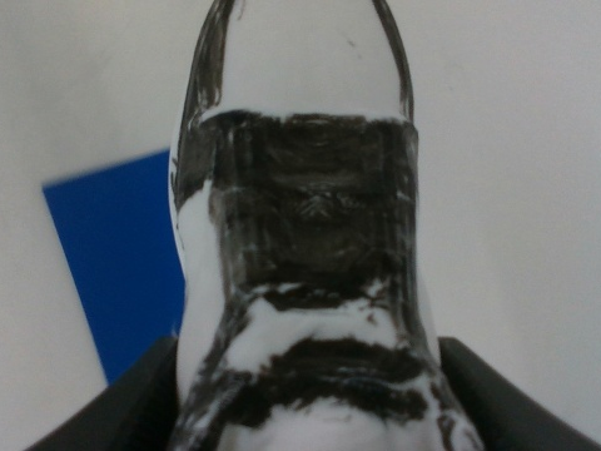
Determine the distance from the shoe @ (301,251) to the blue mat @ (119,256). 8.8 in
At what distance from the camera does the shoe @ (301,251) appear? 4.1 in
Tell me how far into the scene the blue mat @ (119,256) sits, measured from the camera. 11.9 in
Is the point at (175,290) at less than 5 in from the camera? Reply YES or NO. NO
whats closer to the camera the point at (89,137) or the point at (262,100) the point at (262,100)
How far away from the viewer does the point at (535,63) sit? 14.5 in
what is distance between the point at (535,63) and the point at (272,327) 13.2 in
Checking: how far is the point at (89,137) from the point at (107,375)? 5.0 in
